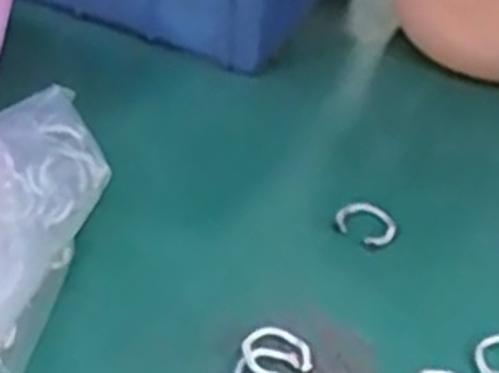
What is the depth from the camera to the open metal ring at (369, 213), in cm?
43.6
